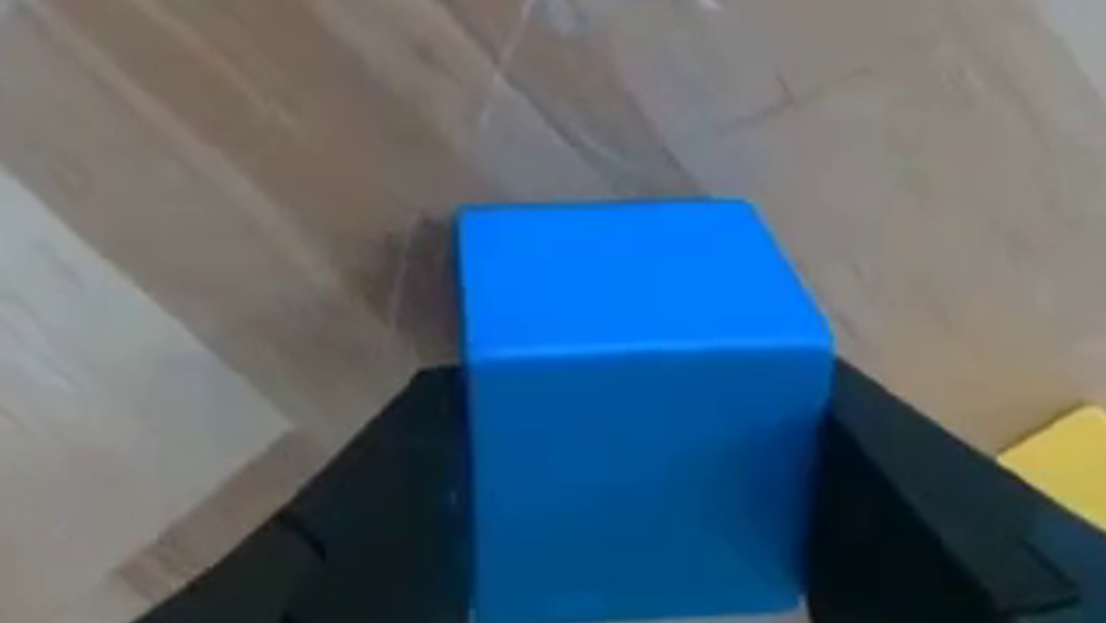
Operator: Ignore everything else; how wide is the small blue cube at pixel (645, 327)?
Robot: 0.030 m.
